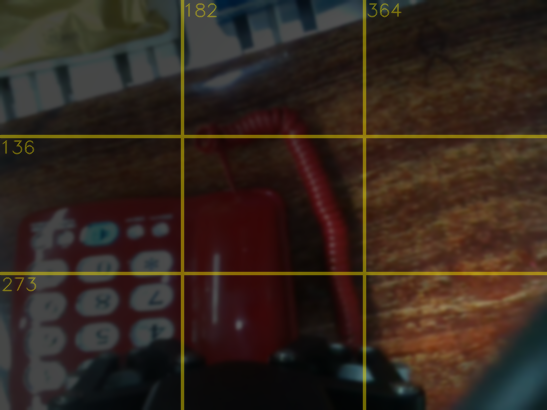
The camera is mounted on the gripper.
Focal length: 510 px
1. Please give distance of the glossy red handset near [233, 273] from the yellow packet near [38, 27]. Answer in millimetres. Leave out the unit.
183
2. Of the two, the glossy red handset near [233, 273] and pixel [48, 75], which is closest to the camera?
glossy red handset near [233, 273]
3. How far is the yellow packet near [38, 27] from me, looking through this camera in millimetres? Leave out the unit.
293
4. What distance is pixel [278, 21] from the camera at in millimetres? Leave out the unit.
316
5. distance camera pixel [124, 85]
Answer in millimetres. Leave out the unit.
321
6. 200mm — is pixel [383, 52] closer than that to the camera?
nope
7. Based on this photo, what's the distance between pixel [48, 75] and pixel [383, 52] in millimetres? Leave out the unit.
210
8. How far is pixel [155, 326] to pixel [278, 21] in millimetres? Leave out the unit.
195
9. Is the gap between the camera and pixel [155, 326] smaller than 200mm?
nope
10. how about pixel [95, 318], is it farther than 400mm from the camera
nope
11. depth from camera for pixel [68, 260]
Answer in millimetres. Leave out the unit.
287
